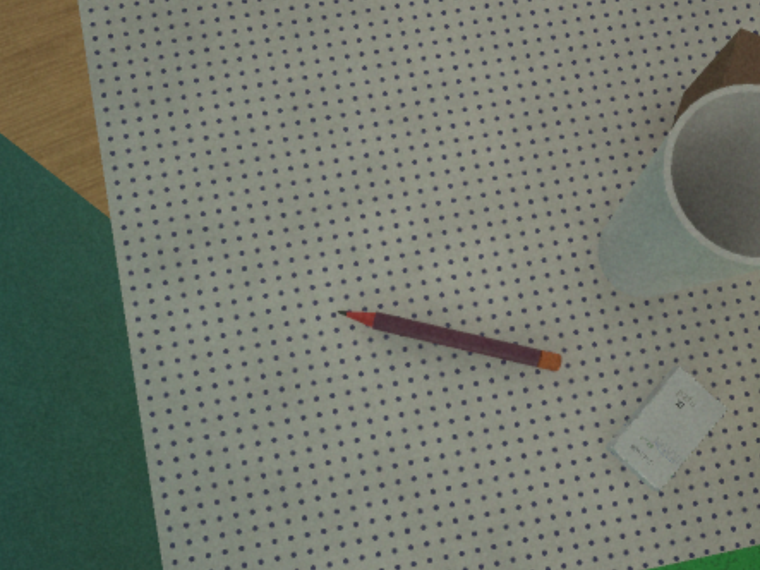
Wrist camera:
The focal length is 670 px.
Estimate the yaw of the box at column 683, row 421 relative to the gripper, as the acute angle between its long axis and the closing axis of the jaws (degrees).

Approximately 49°

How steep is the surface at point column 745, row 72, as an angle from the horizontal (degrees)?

Approximately 0°

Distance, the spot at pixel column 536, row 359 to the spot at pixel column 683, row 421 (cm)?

Approximately 8.3 centimeters

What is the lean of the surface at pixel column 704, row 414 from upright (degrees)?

Approximately 90°

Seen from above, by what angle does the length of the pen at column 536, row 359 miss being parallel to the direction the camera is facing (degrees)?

Approximately 75°

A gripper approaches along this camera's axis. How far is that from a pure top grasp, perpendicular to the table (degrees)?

Approximately 13°

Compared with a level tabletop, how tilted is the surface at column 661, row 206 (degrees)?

Approximately 85°

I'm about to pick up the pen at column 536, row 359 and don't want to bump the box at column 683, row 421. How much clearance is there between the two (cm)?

Approximately 4.6 centimeters

